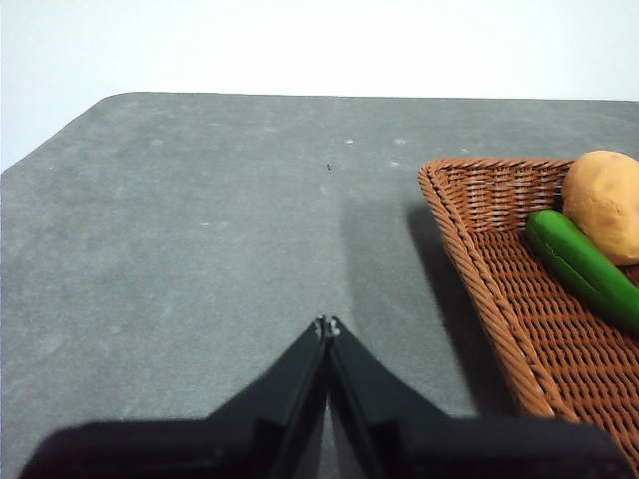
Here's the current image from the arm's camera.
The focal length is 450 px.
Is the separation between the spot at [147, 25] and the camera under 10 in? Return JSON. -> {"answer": false}
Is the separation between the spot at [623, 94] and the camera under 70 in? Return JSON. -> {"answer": true}
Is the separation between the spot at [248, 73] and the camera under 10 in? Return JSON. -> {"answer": false}
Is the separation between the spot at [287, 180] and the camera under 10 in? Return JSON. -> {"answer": false}
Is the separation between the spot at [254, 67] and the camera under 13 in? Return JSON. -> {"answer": false}
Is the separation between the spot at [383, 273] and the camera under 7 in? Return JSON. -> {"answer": false}
